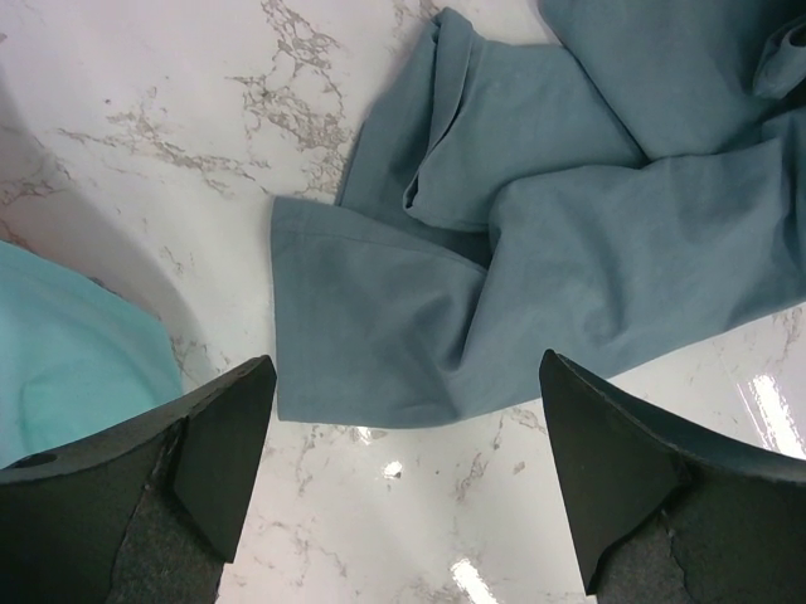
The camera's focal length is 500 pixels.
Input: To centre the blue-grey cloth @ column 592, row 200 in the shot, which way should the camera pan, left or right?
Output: right
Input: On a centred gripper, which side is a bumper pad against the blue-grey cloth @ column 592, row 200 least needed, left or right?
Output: left
